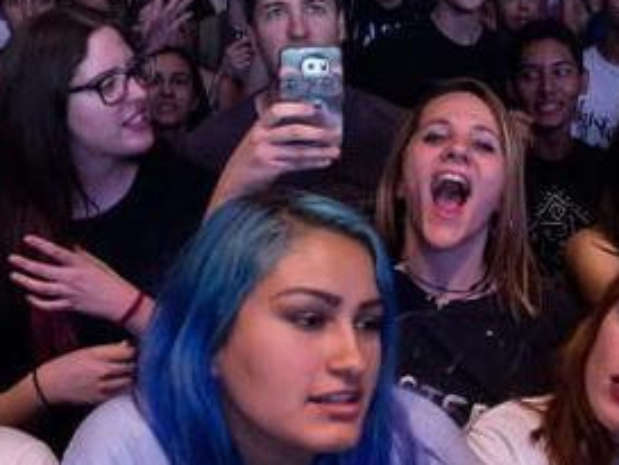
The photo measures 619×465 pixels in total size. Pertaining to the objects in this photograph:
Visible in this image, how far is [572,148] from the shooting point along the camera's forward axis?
3.88 metres

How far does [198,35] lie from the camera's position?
5.25 meters

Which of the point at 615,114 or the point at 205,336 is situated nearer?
the point at 205,336

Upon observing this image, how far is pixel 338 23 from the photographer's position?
3.64m

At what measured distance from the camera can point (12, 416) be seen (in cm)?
248

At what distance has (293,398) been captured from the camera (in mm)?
1783

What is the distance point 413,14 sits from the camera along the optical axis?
524 cm

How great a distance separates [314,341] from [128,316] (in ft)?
2.31

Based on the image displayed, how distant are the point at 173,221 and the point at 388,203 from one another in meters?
0.39

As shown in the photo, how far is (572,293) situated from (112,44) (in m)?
0.98

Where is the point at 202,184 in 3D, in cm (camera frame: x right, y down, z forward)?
(-20, -9, 296)

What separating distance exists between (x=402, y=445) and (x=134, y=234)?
1003 mm

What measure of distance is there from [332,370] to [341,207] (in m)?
0.21

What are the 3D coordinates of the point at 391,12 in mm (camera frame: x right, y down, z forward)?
(272, -733, 5255)

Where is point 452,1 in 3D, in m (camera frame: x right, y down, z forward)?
(0.39, -0.64, 4.35)

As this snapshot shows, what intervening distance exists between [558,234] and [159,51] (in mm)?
1120

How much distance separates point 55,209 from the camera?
9.00 feet

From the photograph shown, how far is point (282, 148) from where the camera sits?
241 cm

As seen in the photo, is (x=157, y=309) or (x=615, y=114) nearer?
(x=157, y=309)

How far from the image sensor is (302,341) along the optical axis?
1.79 meters
